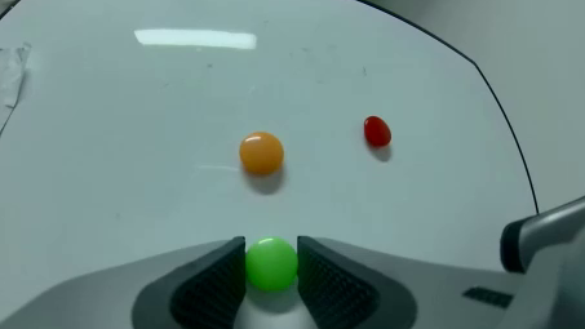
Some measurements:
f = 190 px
How do the whiteboard at (178, 106) and the round green magnet at (273, 262) compare, which is closer to the camera?

round green magnet

how wide is the orange magnet at (261, 154), more than 6 cm? True or false?

false

What is the Euclidean distance between the round green magnet at (273, 262) and the red magnet at (376, 130), in centimetres? Number only.

13.0

I want the one farther from the camera, the red magnet at (376, 130) or the orange magnet at (261, 154).

red magnet

